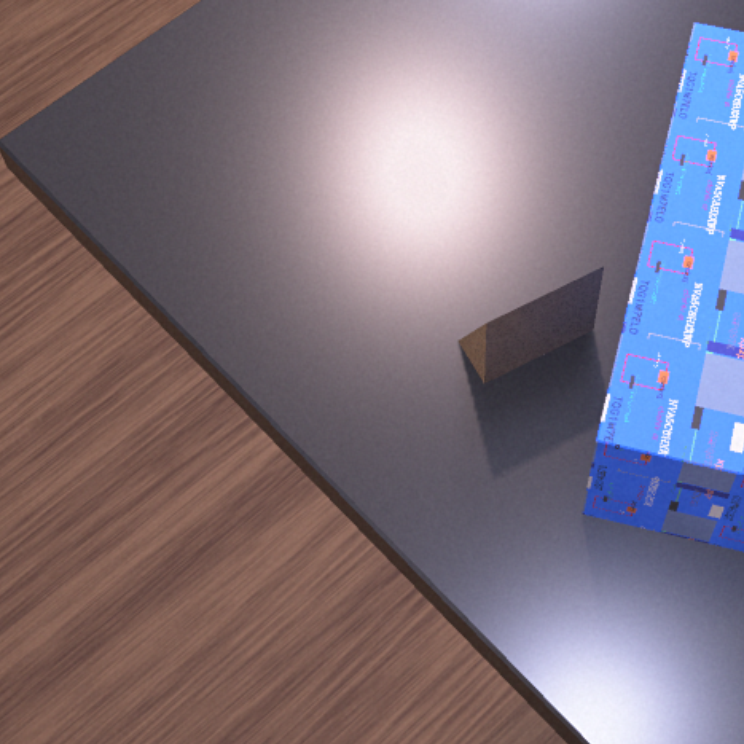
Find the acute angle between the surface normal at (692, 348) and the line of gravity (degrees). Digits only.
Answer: 0
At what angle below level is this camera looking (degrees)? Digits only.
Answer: 63
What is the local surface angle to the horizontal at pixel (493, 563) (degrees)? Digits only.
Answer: 0
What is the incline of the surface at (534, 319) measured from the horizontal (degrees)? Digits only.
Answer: 90
